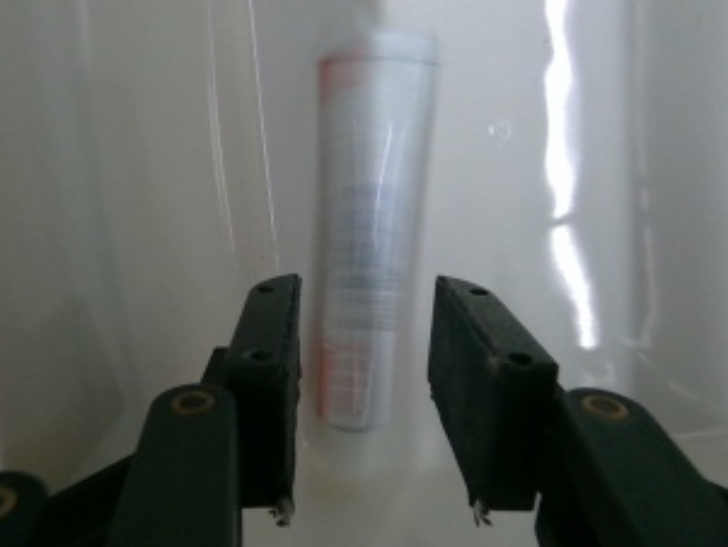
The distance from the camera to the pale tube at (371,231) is 6.8 inches.
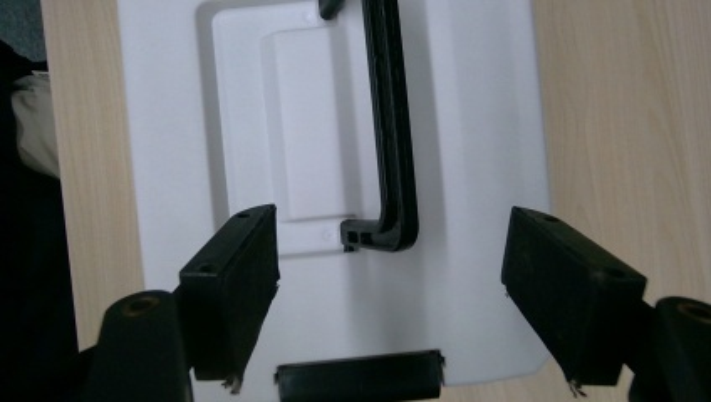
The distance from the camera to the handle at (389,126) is 3.8 inches.
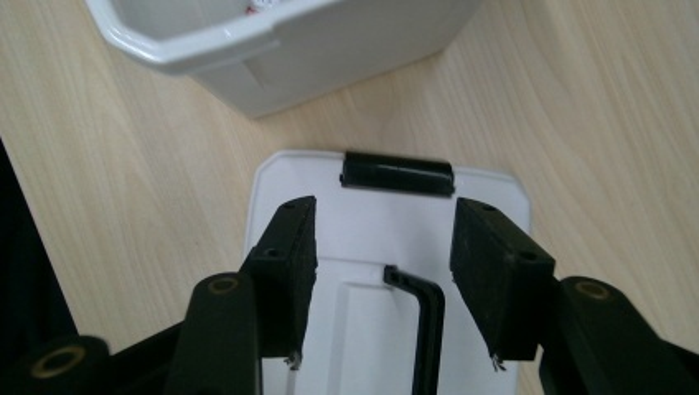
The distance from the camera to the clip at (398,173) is 8.5 inches.
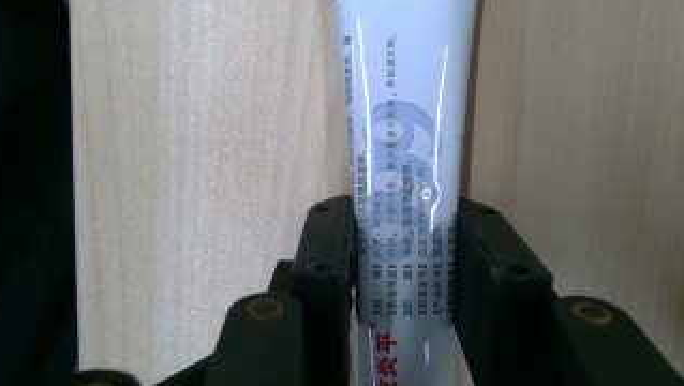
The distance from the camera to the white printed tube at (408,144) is 3.3 inches.
